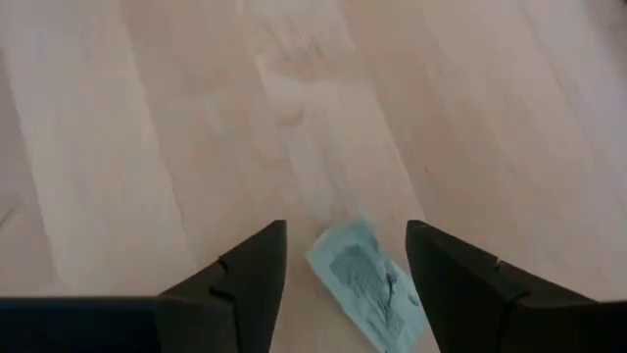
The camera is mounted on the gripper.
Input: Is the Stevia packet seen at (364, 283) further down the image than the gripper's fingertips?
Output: Yes.
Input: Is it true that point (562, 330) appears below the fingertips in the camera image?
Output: Yes.
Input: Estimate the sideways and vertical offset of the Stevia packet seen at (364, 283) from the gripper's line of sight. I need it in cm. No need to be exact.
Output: 1 cm right, 3 cm down.
